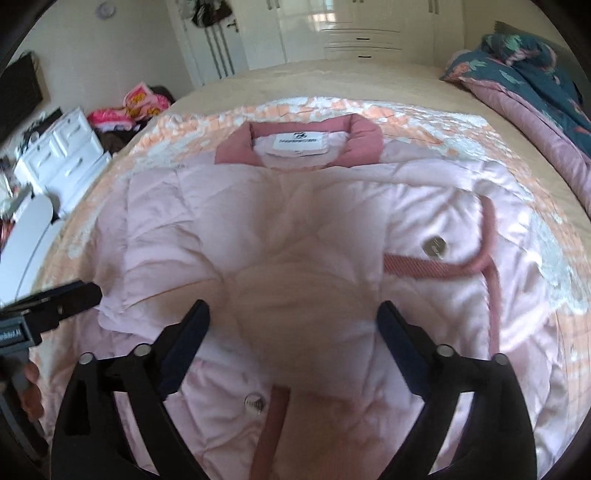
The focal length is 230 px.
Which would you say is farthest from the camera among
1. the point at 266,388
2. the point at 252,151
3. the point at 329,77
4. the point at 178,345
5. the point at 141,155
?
the point at 329,77

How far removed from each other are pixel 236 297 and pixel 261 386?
0.213ft

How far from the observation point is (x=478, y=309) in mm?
82

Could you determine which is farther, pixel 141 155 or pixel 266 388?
pixel 141 155

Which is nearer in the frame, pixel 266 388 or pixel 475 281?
pixel 475 281

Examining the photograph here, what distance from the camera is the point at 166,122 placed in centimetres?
46.5

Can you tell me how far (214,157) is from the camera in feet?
0.979

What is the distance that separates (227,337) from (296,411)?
0.065 m

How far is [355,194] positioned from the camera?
0.492ft

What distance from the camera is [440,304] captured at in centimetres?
9.6

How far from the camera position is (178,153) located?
0.419m

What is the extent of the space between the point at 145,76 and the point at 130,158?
214.0 centimetres

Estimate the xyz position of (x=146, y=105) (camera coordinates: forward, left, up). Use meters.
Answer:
(1.371, 1.262, 1.179)

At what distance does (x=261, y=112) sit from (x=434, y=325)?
0.493 m

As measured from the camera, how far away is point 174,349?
70 mm

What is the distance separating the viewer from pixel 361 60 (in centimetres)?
101.2

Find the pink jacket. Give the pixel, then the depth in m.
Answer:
(295, 221), 0.148 m

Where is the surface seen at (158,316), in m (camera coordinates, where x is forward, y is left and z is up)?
(0.117, 0.083, -0.045)
